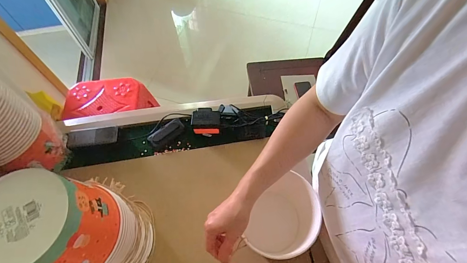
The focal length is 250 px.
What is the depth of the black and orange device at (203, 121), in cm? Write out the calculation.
Opposite edges: (190, 121), (220, 121)
Real size: about 8.0 cm
Size in pixels = 220 - 190 = 30 px
Distance from the camera = focal length * real size / size in pixels = 250 * 8.0 / 30 = 66.7 cm
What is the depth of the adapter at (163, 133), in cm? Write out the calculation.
Opposite edges: (151, 145), (183, 123)
Real size: about 10.6 cm
Size in pixels = sqrt((183 - 151)^2 + (145 - 123)^2) = 39 px
Distance from the camera = focal length * real size / size in pixels = 250 * 10.6 / 39 = 67.9 cm
